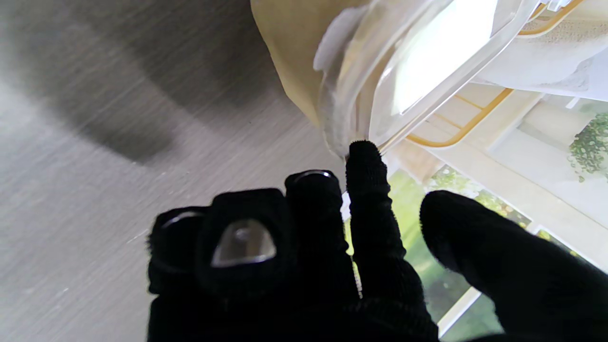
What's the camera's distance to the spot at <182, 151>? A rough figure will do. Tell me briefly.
Depth: 13 centimetres.
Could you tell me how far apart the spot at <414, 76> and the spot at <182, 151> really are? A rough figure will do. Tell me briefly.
approx 12 centimetres
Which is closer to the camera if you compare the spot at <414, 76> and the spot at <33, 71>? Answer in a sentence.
The spot at <33, 71> is closest.
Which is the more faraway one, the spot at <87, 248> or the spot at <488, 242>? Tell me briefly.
The spot at <87, 248>, I'd say.
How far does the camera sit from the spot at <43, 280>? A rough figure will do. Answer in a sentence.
The spot at <43, 280> sits about 12 centimetres away.
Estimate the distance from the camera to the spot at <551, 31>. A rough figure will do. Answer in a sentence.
I'd estimate 47 centimetres.
